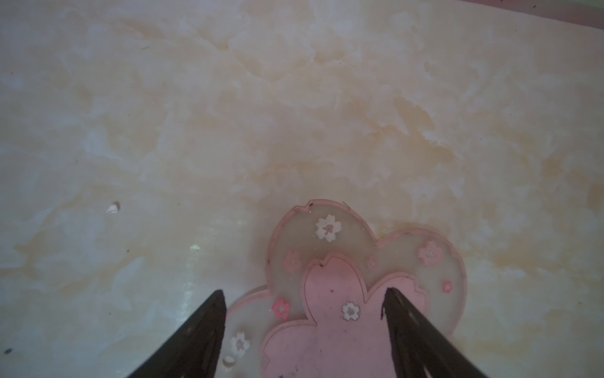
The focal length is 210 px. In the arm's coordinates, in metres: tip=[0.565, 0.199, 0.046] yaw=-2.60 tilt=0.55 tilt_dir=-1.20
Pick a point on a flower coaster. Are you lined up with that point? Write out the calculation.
Flower coaster: at (307, 327)
Going straight down, the gripper lands at: (298, 282)
Gap right in the picture ≈ 0.006 m
Gap up in the picture ≈ -0.023 m
Picture right, in the arm's axes = (cos(yaw), sin(yaw)) = (cos(-2.60), sin(-2.60)) = (-0.857, -0.516)
Picture up, in the arm's axes = (-sin(yaw), cos(yaw)) = (0.516, -0.857)
Move = gap right × picture right + gap up × picture up = 0.006 × (-0.857, -0.516) + (-0.023) × (0.516, -0.857) = (-0.017, 0.017) m
Goal = tip + move = (0.565, 0.199) + (-0.017, 0.017) = (0.548, 0.216) m
Length of the move = √((-0.017)² + 0.017²) = 0.024 m
Lined up (within 0.02 m)? 0.024 ≥ 0.02, so no
